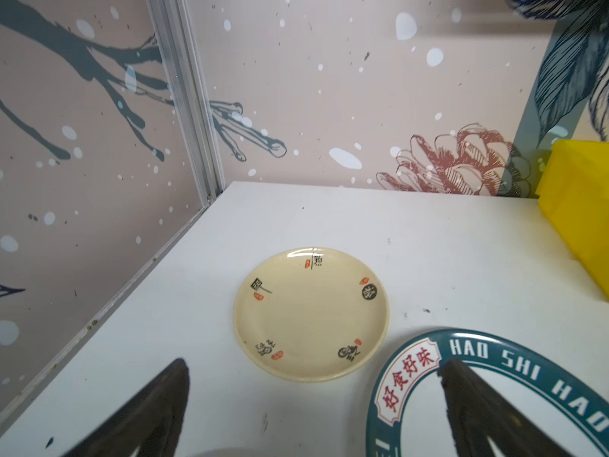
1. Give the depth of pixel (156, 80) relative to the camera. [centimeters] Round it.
40
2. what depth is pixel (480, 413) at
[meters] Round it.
0.07
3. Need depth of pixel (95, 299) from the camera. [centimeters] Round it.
33
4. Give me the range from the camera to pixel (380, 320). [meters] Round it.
0.24
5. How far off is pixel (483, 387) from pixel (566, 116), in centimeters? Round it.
52
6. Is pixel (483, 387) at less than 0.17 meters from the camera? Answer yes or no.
yes
